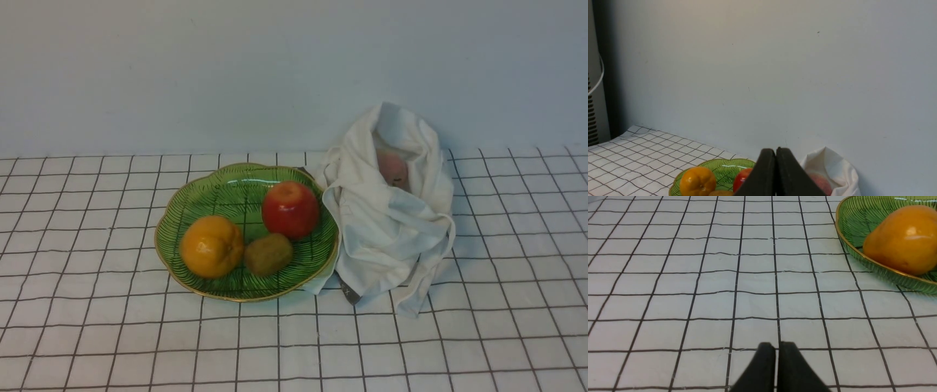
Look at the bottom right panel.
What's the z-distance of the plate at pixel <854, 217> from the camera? 44.1 centimeters
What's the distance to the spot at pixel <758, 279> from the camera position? 35.7 centimeters
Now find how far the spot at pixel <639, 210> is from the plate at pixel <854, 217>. 34.0 centimeters
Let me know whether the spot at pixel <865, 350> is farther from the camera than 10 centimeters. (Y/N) Y
